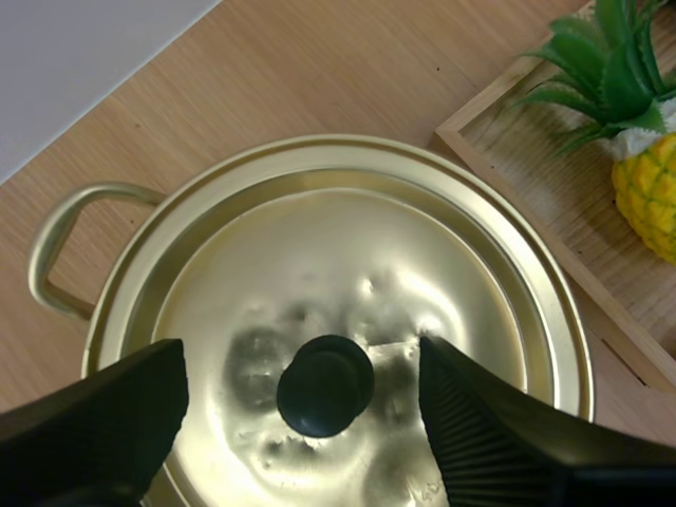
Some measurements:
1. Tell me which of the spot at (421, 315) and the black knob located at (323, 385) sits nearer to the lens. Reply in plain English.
The black knob located at (323, 385) is nearer.
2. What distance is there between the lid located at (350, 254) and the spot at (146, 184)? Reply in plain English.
The distance is about 146 mm.
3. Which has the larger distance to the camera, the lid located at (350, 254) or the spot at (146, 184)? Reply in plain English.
The spot at (146, 184) is further.
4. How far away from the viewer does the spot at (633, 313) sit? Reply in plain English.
Estimated at 195 mm.
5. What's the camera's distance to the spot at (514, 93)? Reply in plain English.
211 mm, roughly.
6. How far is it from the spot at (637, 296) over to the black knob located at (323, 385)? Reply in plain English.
Approximately 169 mm.
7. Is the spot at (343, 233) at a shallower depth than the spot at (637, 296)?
yes
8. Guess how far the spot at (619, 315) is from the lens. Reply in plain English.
Roughly 181 mm from the viewpoint.
